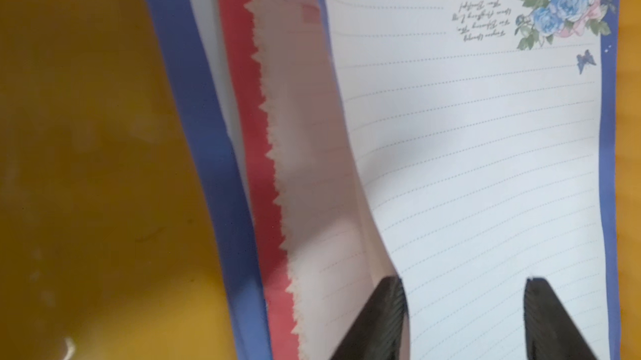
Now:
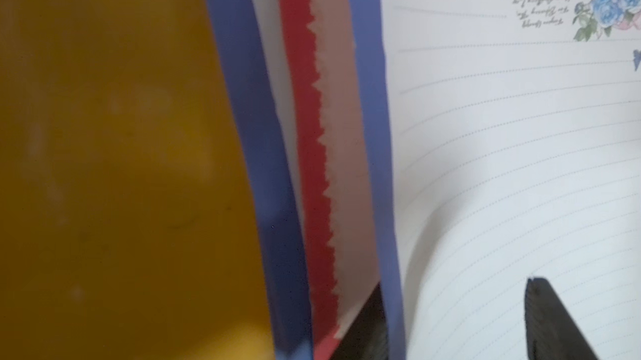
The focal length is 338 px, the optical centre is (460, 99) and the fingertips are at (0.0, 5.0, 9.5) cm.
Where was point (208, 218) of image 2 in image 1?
[168, 231]
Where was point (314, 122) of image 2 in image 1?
[262, 139]
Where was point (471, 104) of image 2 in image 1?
[418, 111]
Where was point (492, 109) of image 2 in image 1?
[440, 116]
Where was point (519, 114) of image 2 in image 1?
[463, 121]
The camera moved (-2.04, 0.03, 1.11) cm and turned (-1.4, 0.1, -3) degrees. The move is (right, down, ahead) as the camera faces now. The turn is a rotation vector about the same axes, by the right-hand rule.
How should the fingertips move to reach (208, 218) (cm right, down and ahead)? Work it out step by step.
In image 1: (168, 231)
Lens distortion: small
Corrected for the turn = (168, 231) rotated by (1.4, -0.1, 3) degrees = (163, 206)
Disparity in x = 163 - 208 = -45 px
Pixels from centre = 163 - 460 = -297 px
Depth = (focal length × move right - pixels from centre × move ahead) / disparity = (338 × (-2.04) - (-297) × 1.11) / (-45) = (-689.52 - (-329.67)) / (-45) = -359.85 / (-45) = 8.0 cm
Right of the camera ≈ -6.0 cm
Down from the camera ≈ 2.6 cm
Offset = (right, down, depth) - fingertips = (-6.0, 2.6, 8.0) - (0.0, 5.0, 9.5) = (-6.0, -2.4, -1.5) cm
Between the fingers? no
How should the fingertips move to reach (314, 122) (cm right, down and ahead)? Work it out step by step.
In image 1: (262, 139)
Lens distortion: small
Corrected for the turn = (262, 139) rotated by (1.4, -0.1, 3) degrees = (260, 120)
Disparity in x = 260 - 314 = -54 px
Pixels from centre = 260 - 460 = -200 px
Depth = (focal length × move right - pixels from centre × move ahead) / disparity = (338 × (-2.04) - (-200) × 1.11) / (-54) = (-689.52 - (-222)) / (-54) = -467.52 / (-54) = 8.7 cm
Right of the camera = (x - centre x) × depth / focal length = (314 - 460) × 8.7 / 338 = -3.8 cm
Down from the camera = (y - centre y) × depth / focal length = (122 - 99) × 8.7 / 338 = 0.6 cm
Offset = (right, down, depth) - fingertips = (-3.8, 0.6, 8.7) - (0.0, 5.0, 9.5) = (-3.8, -4.4, -0.8) cm
Between the fingers? no
